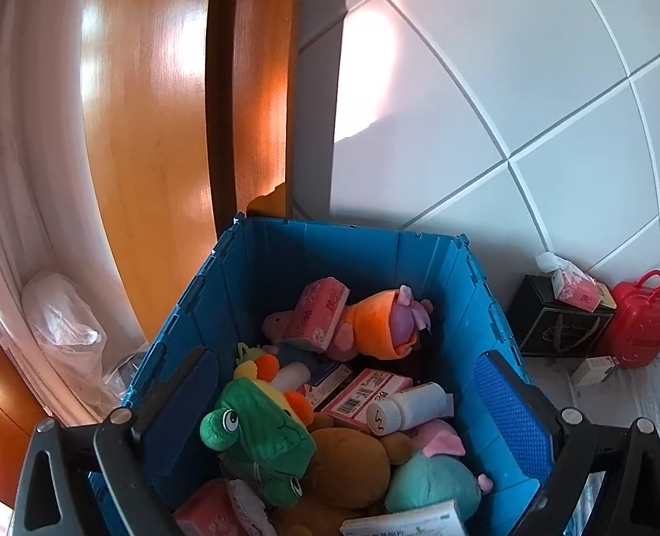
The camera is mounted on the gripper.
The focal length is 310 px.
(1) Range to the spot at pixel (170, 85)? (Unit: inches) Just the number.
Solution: 14.8
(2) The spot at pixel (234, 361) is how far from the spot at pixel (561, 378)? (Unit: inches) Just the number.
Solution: 30.0
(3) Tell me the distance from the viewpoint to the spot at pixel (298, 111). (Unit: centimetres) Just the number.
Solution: 53.0
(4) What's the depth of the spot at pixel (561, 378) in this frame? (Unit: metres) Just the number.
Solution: 0.587
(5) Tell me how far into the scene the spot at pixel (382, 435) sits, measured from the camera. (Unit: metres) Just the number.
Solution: 0.325
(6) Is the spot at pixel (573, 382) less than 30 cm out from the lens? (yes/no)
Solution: No
